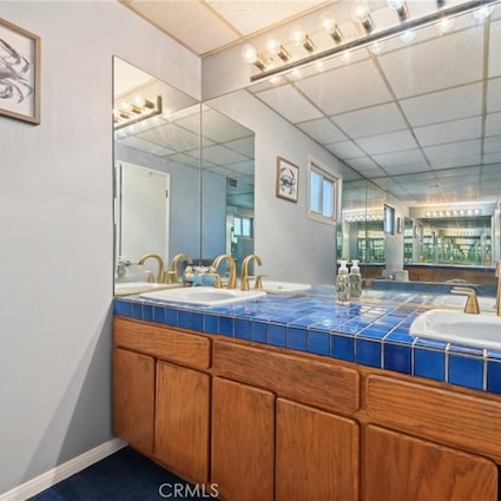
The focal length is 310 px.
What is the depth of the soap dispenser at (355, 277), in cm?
157.4
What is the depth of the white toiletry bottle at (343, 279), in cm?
150.9
